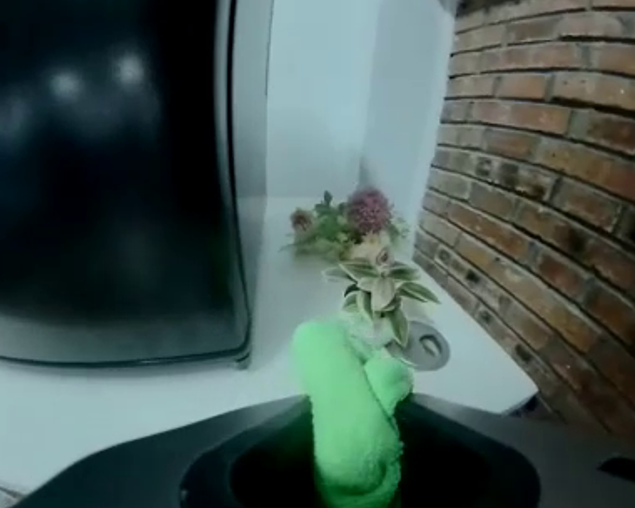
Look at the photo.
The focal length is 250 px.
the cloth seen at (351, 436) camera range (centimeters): 6.9
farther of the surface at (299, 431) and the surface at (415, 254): surface at (415, 254)
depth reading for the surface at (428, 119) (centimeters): 57.4
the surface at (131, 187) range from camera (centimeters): 10.7
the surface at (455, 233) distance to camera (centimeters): 55.0
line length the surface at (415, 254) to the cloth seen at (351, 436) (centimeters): 71.2
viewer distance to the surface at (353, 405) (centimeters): 7.5
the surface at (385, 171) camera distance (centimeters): 63.2
